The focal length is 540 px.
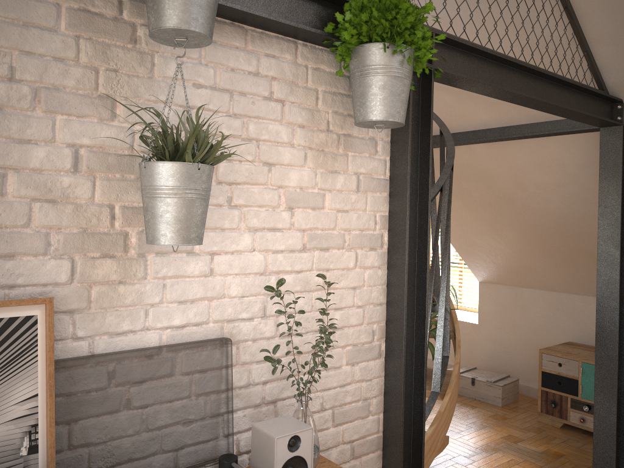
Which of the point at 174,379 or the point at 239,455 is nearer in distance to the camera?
the point at 174,379

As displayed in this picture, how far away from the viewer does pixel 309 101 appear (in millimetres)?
1868

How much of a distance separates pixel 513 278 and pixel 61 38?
506 centimetres

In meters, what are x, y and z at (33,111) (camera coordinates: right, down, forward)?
(-0.69, -0.25, 1.33)

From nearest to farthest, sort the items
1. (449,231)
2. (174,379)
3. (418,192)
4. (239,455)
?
(174,379)
(239,455)
(418,192)
(449,231)

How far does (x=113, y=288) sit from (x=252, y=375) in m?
0.55

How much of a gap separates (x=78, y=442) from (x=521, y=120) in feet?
11.2

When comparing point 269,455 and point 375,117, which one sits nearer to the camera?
point 269,455

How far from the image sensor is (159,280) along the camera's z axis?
5.04 feet

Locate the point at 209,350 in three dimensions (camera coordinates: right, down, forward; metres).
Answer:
(-0.31, 0.42, 1.62)

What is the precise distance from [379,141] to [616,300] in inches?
82.9

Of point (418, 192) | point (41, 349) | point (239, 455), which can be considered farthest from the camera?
point (418, 192)

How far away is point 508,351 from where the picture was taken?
5652 mm

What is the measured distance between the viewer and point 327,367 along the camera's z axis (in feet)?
5.71

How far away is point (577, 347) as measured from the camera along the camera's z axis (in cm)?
487

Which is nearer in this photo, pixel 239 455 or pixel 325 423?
pixel 239 455

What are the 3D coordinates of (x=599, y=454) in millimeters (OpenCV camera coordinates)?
(1752, 1487, 3293)

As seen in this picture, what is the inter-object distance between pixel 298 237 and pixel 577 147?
2.69 meters

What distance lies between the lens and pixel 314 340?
1891 mm

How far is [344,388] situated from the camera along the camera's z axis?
1.98 meters

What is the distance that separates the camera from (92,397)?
4.61 feet

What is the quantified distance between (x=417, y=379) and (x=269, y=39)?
1402mm

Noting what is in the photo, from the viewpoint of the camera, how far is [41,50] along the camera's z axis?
1.34m
